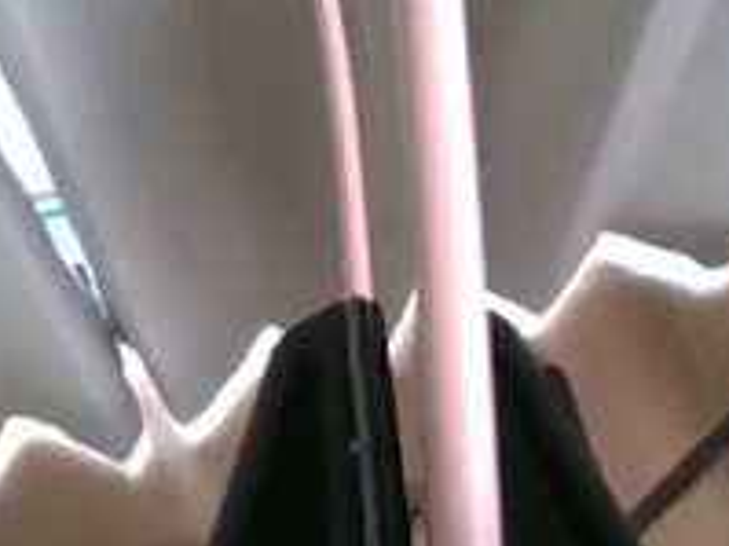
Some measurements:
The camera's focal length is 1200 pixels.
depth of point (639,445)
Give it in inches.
approx. 49.0 inches
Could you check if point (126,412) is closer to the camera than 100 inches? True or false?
true
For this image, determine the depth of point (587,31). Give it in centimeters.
approx. 83.3 centimeters
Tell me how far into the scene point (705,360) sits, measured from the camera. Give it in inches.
approx. 50.7 inches
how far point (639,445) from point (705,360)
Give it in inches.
approx. 4.8 inches
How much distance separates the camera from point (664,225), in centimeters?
approx. 125.8 centimeters
